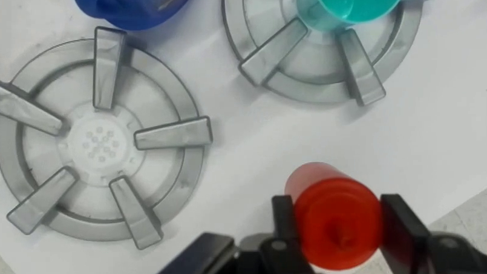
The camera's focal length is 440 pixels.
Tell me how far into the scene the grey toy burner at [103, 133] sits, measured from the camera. It's 11.2 inches away.
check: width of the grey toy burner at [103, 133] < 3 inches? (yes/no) No
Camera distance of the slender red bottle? 6.5 inches, roughly.
